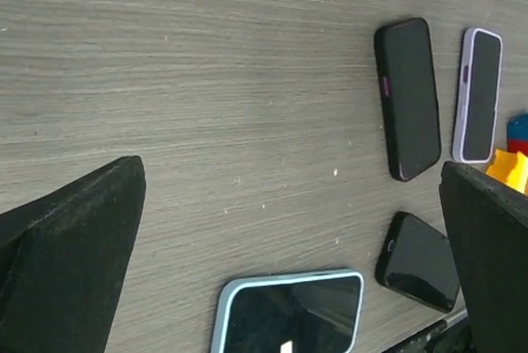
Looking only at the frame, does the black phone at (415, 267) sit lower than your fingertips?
yes
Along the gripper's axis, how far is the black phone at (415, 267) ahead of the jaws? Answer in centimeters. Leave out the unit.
12.5
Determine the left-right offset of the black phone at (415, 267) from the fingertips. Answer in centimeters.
right: 12.2
